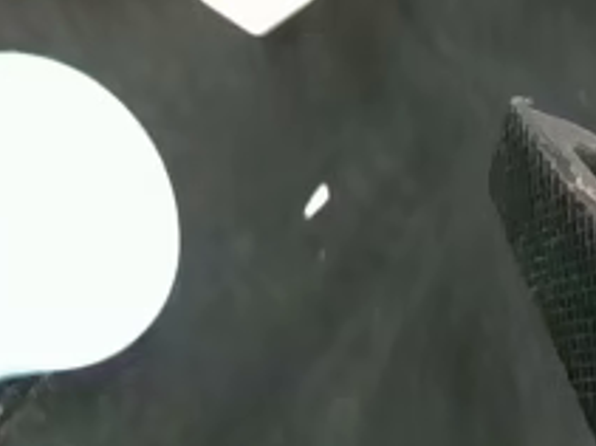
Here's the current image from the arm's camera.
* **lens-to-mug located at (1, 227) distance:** 205 mm
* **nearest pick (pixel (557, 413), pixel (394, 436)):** pixel (394, 436)
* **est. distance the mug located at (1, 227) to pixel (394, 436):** 241 mm
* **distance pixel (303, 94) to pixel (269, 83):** 19 mm
